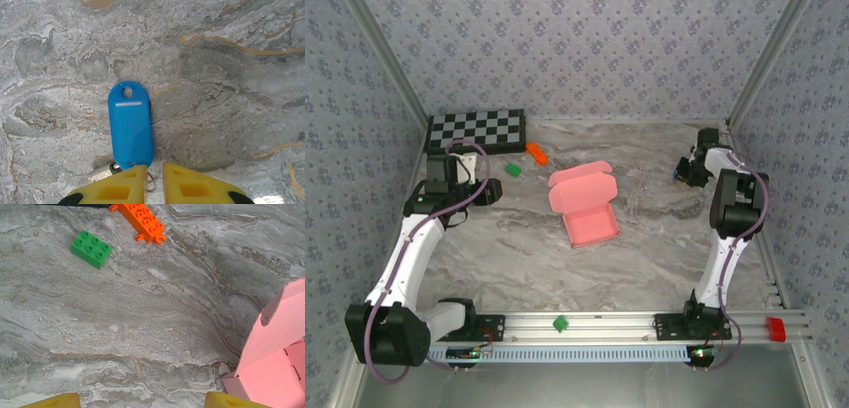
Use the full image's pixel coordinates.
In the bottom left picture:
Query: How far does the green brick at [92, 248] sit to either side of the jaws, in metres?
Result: Left: 0.068 metres
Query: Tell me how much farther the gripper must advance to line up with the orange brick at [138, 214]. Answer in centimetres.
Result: About 31.7 centimetres
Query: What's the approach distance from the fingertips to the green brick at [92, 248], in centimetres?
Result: About 24.7 centimetres
